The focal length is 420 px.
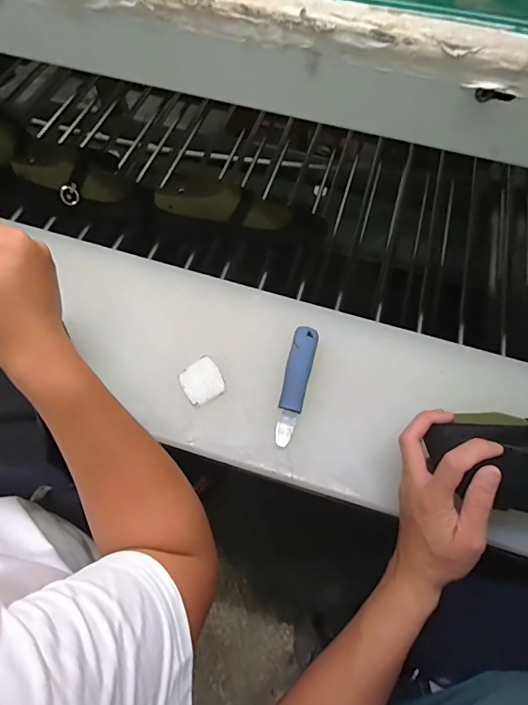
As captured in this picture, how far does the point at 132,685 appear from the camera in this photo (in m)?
0.231

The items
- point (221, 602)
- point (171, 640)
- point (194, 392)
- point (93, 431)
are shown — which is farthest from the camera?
point (221, 602)

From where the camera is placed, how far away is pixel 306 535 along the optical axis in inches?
41.31

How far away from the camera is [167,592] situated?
0.963 feet

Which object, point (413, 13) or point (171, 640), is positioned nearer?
point (171, 640)

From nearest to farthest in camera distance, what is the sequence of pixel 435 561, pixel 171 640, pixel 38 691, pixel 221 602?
pixel 38 691
pixel 171 640
pixel 435 561
pixel 221 602

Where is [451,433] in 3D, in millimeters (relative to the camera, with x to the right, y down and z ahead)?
(188, 81, 418)

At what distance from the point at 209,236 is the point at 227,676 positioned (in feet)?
3.331

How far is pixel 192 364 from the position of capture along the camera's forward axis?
1.739 feet

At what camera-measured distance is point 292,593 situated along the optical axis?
40.75 inches

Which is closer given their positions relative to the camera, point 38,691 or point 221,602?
point 38,691

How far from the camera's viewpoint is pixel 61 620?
0.739 ft

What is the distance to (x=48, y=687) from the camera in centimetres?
18.5

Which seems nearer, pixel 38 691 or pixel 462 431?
pixel 38 691

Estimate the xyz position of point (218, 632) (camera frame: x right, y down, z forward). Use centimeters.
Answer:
(-11.2, 69.3, 103.1)

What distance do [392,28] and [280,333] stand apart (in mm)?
334

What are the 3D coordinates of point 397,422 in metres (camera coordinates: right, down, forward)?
(0.164, 0.085, 0.510)

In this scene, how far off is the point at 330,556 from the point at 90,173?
38.61 inches

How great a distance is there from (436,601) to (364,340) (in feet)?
0.984

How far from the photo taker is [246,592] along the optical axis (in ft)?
3.469

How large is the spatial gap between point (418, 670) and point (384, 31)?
2.086ft

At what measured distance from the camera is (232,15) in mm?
344

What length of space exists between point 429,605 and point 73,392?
1.227ft
